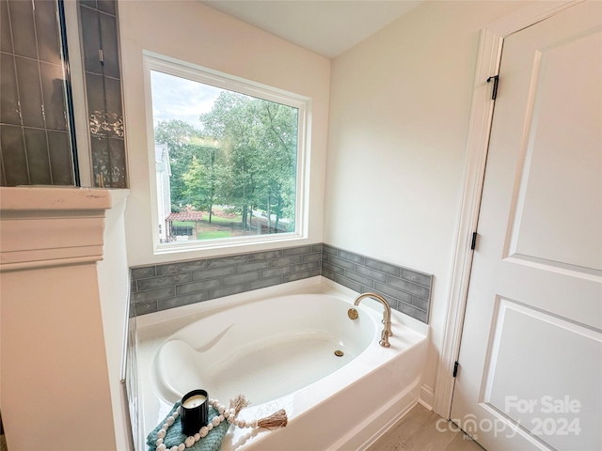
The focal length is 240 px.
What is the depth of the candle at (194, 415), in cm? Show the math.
Edge pixels: (194, 389), (194, 435)
Real span: about 16.1 cm
Apparent span = 435 - 389 = 46 px
Distance = focal length * real span / apparent span = 240 * 16.1 / 46 = 84.0 cm
